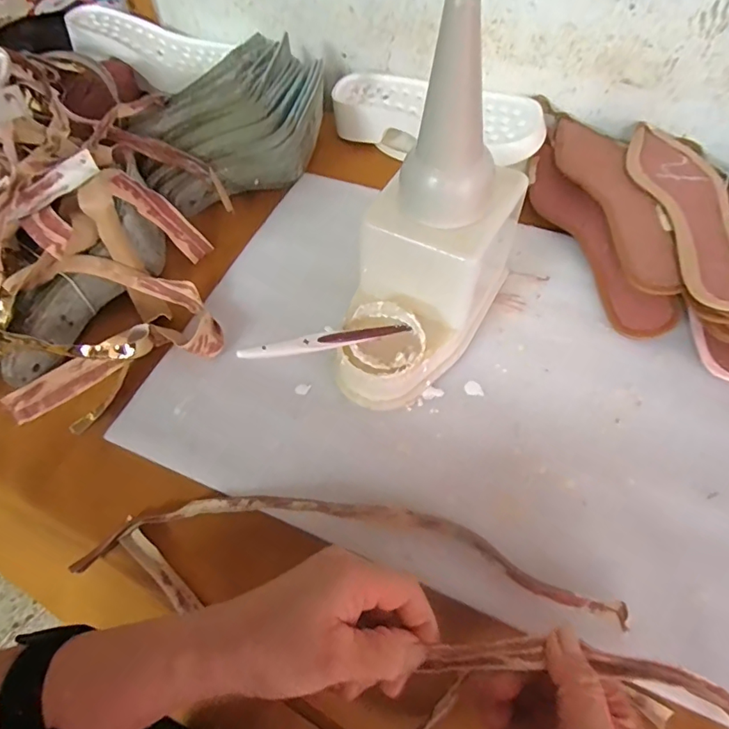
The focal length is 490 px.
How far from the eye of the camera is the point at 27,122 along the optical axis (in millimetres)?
417

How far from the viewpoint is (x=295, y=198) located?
0.54 meters

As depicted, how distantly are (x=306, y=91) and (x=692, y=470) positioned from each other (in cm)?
50.0

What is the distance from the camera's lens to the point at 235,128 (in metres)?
0.53

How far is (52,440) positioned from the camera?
401 millimetres

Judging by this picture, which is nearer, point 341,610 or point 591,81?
point 341,610

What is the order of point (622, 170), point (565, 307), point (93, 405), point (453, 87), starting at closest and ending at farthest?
point (453, 87) < point (93, 405) < point (565, 307) < point (622, 170)

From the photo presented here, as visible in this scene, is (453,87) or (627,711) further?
(453,87)

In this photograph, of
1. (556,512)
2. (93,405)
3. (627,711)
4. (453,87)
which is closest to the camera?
(627,711)

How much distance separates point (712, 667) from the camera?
30.4 cm

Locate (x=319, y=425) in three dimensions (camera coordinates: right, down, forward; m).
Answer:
(-0.038, 0.051, 0.401)

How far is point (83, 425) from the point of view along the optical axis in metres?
0.39

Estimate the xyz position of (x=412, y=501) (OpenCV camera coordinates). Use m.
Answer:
(0.035, 0.102, 0.365)

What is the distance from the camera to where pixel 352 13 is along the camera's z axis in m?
0.57

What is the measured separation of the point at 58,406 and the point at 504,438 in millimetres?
380

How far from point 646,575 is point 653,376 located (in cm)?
16.2

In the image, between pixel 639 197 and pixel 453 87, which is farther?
pixel 639 197

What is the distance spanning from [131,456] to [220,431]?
0.240 ft

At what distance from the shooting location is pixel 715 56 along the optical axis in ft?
1.59

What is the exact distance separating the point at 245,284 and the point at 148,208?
11.5 centimetres

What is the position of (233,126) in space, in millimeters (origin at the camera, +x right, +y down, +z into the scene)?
(-147, -263, 530)

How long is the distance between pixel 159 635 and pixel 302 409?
198 mm

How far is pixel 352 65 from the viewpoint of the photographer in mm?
610
